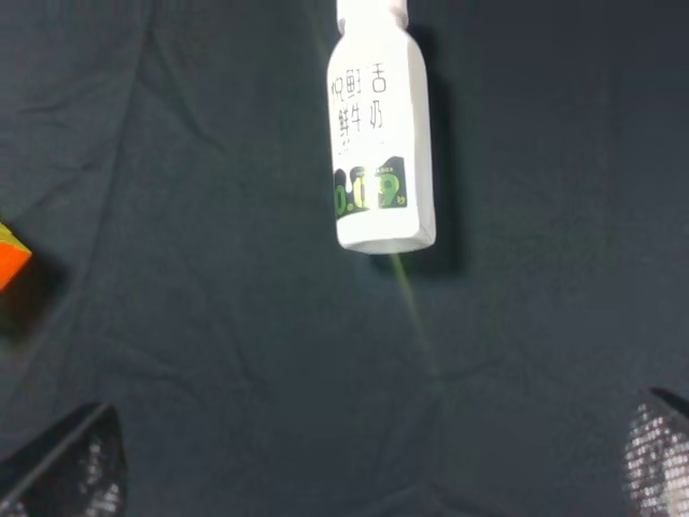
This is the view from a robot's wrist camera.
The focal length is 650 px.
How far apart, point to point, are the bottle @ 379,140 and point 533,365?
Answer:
Best guess: 15.0 centimeters.
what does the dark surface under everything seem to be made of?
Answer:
it looks like it's covered in dark fabric.
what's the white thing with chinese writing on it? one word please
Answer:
bottle
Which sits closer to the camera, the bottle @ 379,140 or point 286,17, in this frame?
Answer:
The bottle @ 379,140, I think.
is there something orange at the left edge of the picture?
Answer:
yes, part of something orange and yellow pokes in at the left edge.
